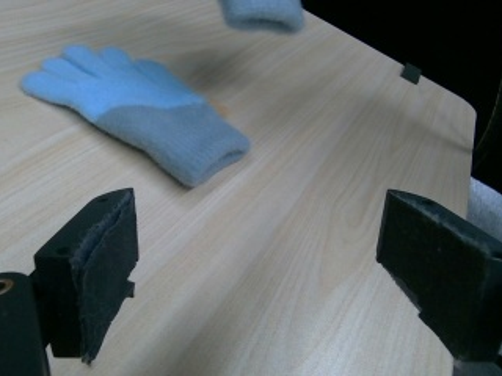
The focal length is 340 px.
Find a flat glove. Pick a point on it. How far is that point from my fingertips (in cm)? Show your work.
Where the fingertips would meet: pixel (258, 210), depth ≈ 11.4 cm
Flat glove: pixel (138, 110), depth ≈ 19.3 cm
Ahead = object depth − fingertip depth = 19.3 − 11.4 = 7.9 cm
Right of the fingertips ≈ -6.1 cm
Down from the fingertips ≈ -5.2 cm
Distance = √(ahead² + right² + down²) = √(7.9² + (-6.1)² + (-5.2)²) = 11.3 cm
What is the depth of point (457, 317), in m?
0.071
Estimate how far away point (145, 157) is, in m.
0.190
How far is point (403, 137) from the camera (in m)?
0.292
